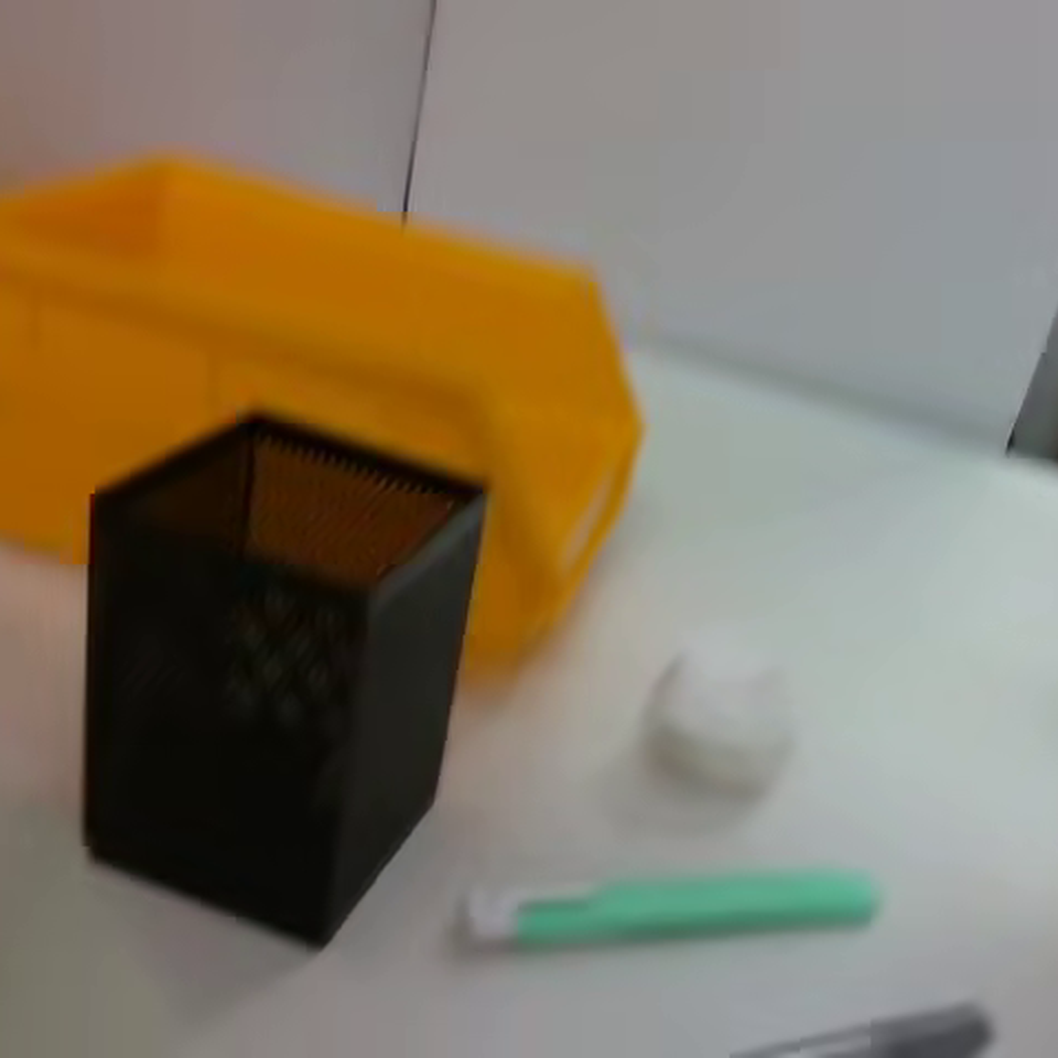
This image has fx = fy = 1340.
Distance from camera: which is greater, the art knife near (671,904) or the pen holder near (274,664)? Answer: The art knife sits farther back.
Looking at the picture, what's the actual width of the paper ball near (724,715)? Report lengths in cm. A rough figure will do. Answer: Roughly 5 centimetres.
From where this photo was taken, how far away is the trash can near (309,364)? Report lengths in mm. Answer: Around 417 millimetres.
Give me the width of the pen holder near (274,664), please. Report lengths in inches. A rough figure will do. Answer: 4 inches
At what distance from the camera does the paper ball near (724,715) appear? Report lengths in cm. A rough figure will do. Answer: The depth is 44 centimetres.
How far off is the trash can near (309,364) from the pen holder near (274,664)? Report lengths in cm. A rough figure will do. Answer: roughly 14 centimetres
